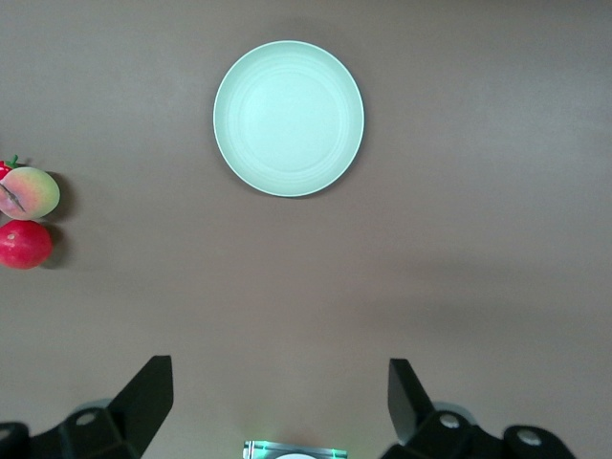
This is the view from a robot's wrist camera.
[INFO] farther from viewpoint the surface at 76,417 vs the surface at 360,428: surface at 360,428
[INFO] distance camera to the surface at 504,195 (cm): 58.8
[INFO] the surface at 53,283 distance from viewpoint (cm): 64.4
